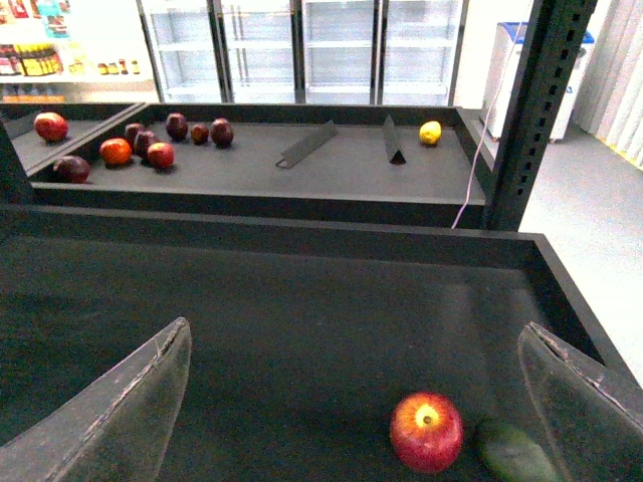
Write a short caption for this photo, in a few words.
Produce scattered across dark display bins
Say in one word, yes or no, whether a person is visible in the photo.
No
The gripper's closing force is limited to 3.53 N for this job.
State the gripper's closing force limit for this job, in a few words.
3.53 N
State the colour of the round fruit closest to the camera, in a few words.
red
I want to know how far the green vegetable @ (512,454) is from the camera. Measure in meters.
0.429 meters.
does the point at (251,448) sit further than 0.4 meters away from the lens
Yes
